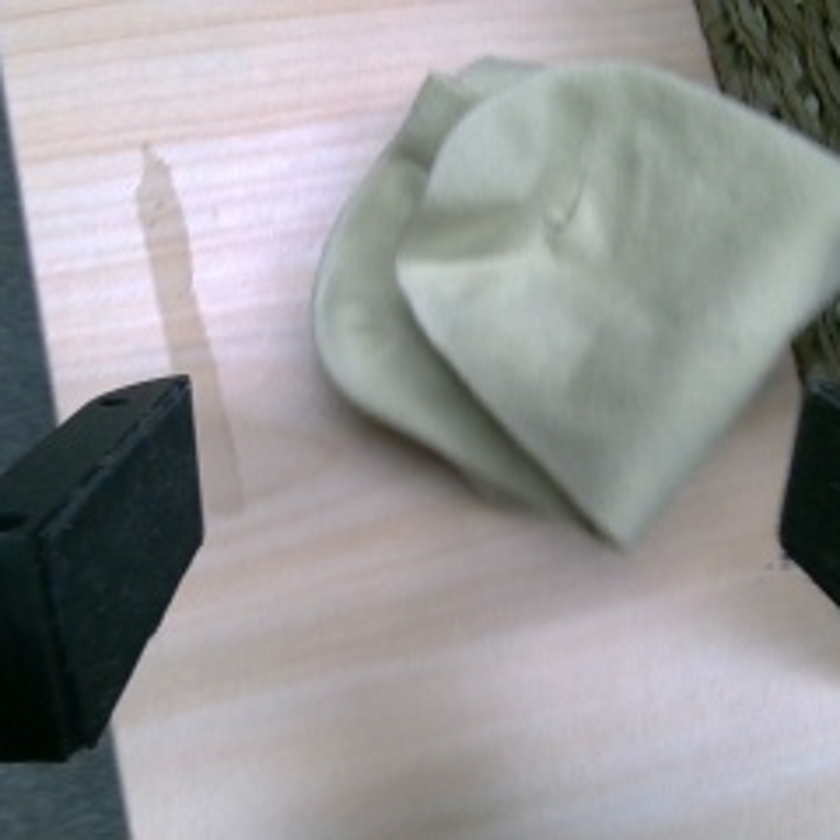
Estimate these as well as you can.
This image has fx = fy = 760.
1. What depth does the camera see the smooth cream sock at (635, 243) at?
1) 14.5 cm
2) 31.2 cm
1)
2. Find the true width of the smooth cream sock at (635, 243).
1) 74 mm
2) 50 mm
1)
